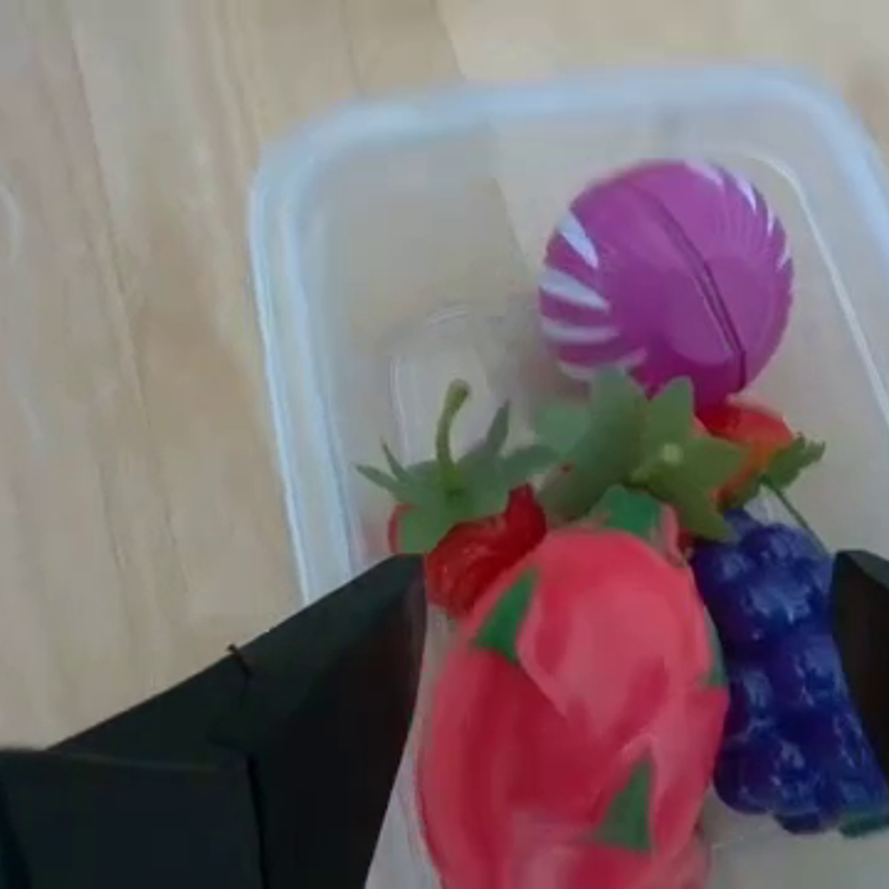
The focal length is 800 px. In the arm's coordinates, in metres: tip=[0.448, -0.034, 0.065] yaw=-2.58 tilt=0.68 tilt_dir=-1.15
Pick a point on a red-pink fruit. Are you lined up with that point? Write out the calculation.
Red-pink fruit: pixel (571, 705)
Going straight down, the gripper lands at: (609, 596)
Error right in the picture: about -0.006 m
Error up in the picture: about -0.015 m
Picture right, in the arm's axes = (cos(yaw), sin(yaw)) = (cos(-2.58), sin(-2.58)) = (-0.846, -0.533)
Picture up, in the arm's axes = (-sin(yaw), cos(yaw)) = (0.533, -0.846)
Move = error right * picture right + error up * picture up = -0.006 * (-0.846, -0.533) + (-0.015) * (0.533, -0.846) = (-0.003, 0.016) m
New position = tip + move = (0.448, -0.034) + (-0.003, 0.016) = (0.445, -0.018) m
Distance to move = sqrt((-0.003)^2 + 0.016^2) = 0.016 m
Lined up (within 0.02 m)? 0.016 < 0.02, so yes
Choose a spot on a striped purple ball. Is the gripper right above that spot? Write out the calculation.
Striped purple ball: pixel (667, 272)
Going straight down, the gripper lands at: (609, 596)
Error right in the picture: about 0.016 m
Error up in the picture: about 0.062 m
Picture right, in the arm's axes = (cos(yaw), sin(yaw)) = (cos(-2.58), sin(-2.58)) = (-0.846, -0.533)
Picture up, in the arm's axes = (-sin(yaw), cos(yaw)) = (0.533, -0.846)
Move = error right * picture right + error up * picture up = 0.016 * (-0.846, -0.533) + 0.062 * (0.533, -0.846) = (0.020, -0.061) m
New position = tip + move = (0.448, -0.034) + (0.020, -0.061) = (0.468, -0.095) m
Distance to move = sqrt(0.020^2 + (-0.061)^2) = 0.064 m
Lined up (within 0.02 m)? 0.064 >= 0.02, so no
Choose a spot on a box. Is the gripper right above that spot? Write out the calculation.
Box: pixel (304, 235)
Going straight down, the gripper lands at: (609, 596)
Error right in the picture: about -0.063 m
Error up in the picture: about 0.094 m
Picture right, in the arm's axes = (cos(yaw), sin(yaw)) = (cos(-2.58), sin(-2.58)) = (-0.846, -0.533)
Picture up, in the arm's axes = (-sin(yaw), cos(yaw)) = (0.533, -0.846)
Move = error right * picture right + error up * picture up = -0.063 * (-0.846, -0.533) + 0.094 * (0.533, -0.846) = (0.103, -0.046) m
New position = tip + move = (0.448, -0.034) + (0.103, -0.046) = (0.551, -0.080) m
Distance to move = sqrt(0.103^2 + (-0.046)^2) = 0.113 m
Lined up (within 0.02 m)? 0.113 >= 0.02, so no
